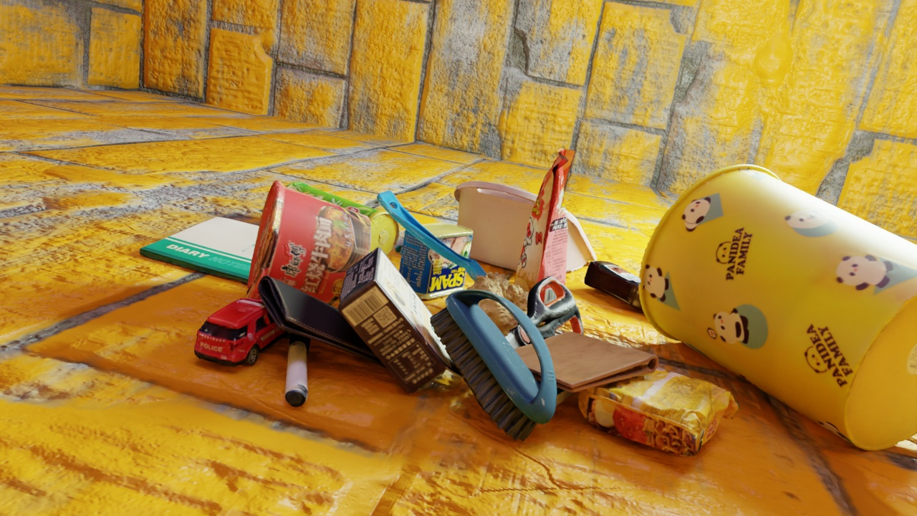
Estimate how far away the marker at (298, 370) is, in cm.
57.0
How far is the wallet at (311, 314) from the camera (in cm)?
60.9
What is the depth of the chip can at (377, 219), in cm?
101.3
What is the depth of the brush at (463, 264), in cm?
76.0
